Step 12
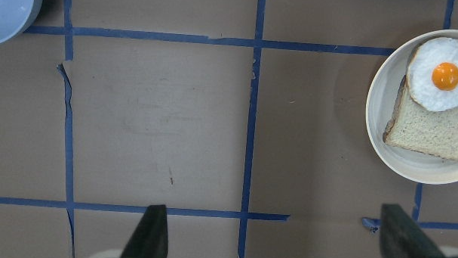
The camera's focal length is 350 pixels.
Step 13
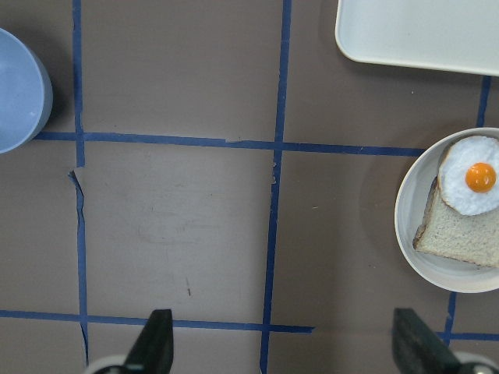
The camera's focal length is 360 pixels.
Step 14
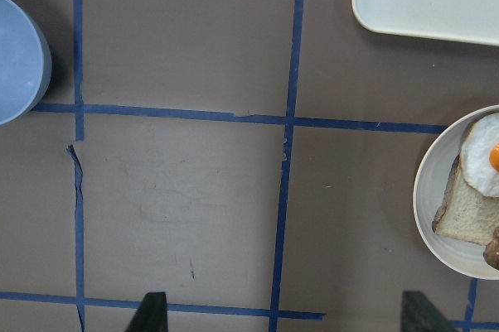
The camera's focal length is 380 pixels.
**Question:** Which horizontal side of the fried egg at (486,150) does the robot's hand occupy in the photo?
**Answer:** left

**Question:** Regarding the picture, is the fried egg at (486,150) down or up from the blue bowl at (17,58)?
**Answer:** down

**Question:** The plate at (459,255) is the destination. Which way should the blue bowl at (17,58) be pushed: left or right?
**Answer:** right

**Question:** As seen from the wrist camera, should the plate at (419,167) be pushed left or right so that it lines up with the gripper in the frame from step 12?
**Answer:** left

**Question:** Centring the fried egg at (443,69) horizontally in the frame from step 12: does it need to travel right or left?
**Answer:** left

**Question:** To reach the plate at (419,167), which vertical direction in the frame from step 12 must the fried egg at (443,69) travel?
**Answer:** down

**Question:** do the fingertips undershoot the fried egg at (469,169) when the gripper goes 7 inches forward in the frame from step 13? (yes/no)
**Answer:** yes

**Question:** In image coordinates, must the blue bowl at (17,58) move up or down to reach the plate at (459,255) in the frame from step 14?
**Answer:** down

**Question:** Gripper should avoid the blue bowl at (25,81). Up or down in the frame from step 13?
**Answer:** down

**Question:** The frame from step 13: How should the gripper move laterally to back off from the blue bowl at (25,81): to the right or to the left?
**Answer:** right

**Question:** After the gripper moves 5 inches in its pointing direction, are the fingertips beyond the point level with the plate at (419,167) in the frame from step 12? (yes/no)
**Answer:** no

